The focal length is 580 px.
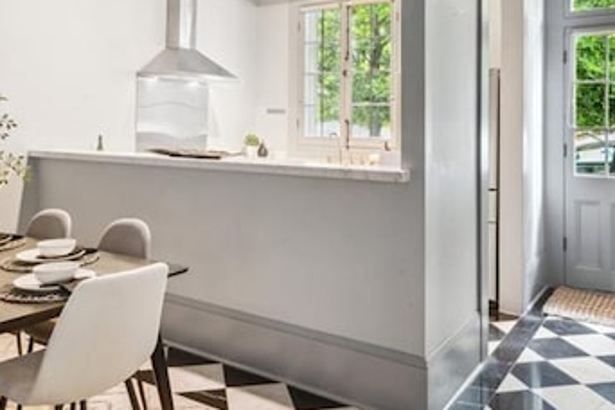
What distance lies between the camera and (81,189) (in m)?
3.90

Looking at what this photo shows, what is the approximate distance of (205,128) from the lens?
563 centimetres

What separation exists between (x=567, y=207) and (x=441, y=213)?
102 inches

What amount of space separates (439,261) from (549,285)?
2.60 metres

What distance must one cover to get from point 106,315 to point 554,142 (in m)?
4.06

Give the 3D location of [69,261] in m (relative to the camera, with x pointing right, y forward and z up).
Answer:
(-0.96, 2.34, -0.22)

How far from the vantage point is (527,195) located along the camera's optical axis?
4182 mm

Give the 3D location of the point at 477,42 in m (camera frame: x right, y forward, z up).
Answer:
(0.94, 3.14, 0.91)

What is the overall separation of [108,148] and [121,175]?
1.21 m

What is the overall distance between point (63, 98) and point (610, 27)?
4.32m

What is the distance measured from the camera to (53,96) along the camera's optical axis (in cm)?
425

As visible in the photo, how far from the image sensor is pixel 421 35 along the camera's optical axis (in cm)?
248

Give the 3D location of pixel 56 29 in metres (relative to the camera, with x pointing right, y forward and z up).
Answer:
(-1.90, 4.21, 1.33)

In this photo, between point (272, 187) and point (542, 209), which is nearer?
point (272, 187)

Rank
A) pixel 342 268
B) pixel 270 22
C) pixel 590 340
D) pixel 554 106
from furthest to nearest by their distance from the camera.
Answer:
pixel 270 22 → pixel 554 106 → pixel 590 340 → pixel 342 268

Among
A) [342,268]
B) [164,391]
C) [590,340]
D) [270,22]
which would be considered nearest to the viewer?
[164,391]

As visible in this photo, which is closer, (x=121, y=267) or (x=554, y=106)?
(x=121, y=267)

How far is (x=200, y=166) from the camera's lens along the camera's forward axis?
321 cm

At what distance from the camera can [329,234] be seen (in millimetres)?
2785

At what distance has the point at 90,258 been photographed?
2.43 m

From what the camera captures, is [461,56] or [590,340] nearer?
[461,56]

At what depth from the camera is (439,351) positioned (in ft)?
8.95

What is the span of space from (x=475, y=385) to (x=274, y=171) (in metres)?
1.50
